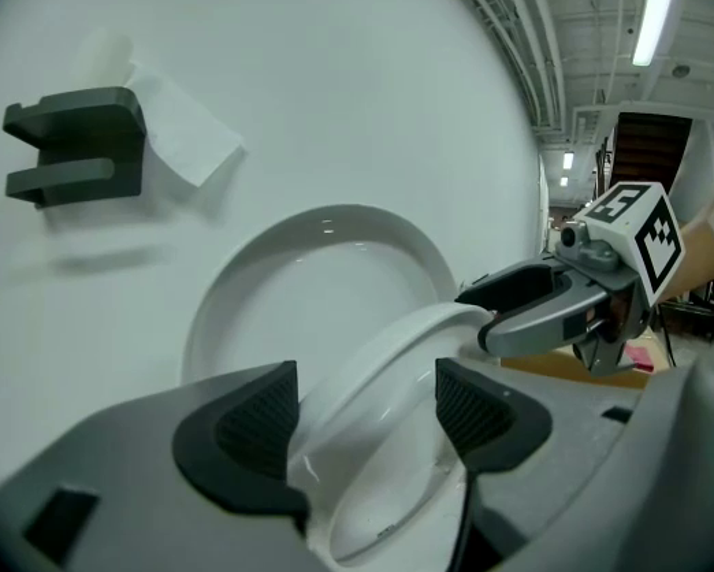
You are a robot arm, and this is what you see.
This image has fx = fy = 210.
In this image, the depth of pixel 313,252 is roughly 0.20 m.
Pixel 551,355 appears at a camera distance of 0.42 m.
Seen from the camera, of pixel 200,175 and pixel 449,371 the further one is pixel 200,175.
Seen from the camera, pixel 391,245 lies at a depth of 0.25 m.
Pixel 557,192 has a depth from the camera of 3.35 m.
As the crow flies, pixel 557,192 to pixel 391,245 is 6.06 m.
The range from the camera to pixel 294,158 is 0.30 m.
